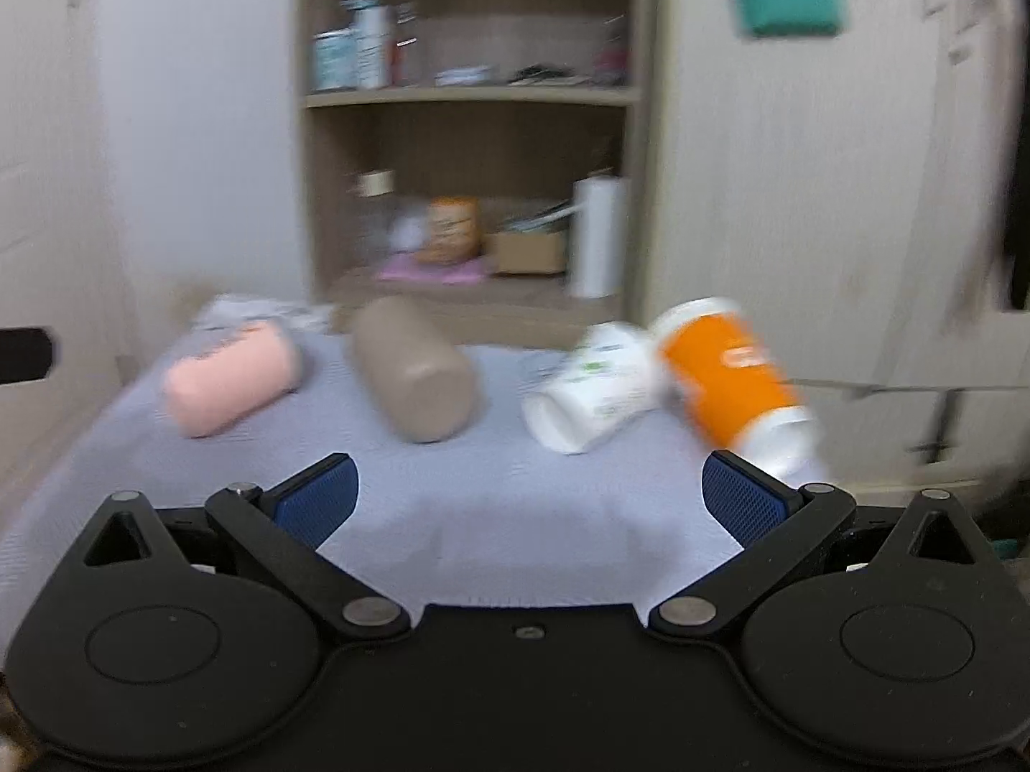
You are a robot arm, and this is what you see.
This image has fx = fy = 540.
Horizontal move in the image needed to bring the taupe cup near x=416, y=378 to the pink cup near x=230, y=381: left.
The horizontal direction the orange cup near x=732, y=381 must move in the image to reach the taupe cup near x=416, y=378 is left.
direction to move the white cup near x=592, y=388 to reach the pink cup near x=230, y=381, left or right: left
